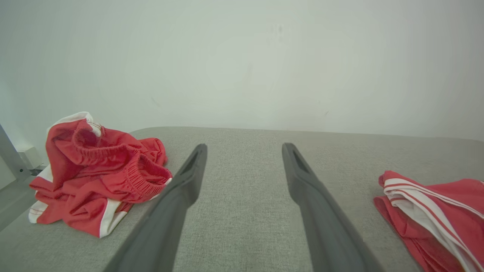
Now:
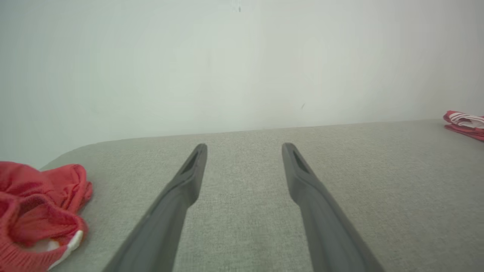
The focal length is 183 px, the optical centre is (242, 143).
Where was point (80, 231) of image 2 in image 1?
[170, 178]
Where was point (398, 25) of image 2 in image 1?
[422, 51]
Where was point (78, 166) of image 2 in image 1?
[157, 139]
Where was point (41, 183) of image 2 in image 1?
[140, 146]
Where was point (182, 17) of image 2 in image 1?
[234, 32]
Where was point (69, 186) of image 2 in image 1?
[154, 151]
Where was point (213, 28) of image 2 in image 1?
[257, 43]
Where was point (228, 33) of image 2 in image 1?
[269, 48]
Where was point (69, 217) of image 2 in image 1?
[162, 169]
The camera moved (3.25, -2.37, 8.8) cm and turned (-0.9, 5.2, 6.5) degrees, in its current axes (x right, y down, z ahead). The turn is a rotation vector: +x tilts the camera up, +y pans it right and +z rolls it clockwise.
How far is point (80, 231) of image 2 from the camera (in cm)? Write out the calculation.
In image 1: (170, 178)
Lens distortion: too large to triangulate
Estimated depth ≈ 16.4 cm
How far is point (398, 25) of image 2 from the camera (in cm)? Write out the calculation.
In image 1: (422, 51)
Lens distortion: too large to triangulate
Estimated depth ≈ 47.2 cm
